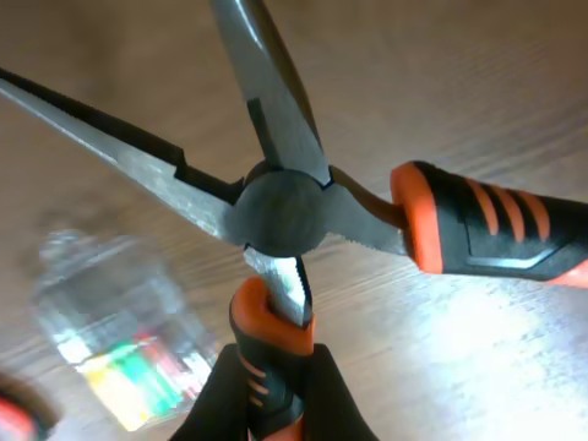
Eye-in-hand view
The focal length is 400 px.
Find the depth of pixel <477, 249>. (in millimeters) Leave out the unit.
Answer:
65
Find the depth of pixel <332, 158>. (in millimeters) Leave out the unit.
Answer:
209
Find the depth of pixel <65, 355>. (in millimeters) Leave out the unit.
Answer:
242
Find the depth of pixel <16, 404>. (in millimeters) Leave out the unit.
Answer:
254
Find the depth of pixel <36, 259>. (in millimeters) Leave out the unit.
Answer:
218
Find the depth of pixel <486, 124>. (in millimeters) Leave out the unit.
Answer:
208
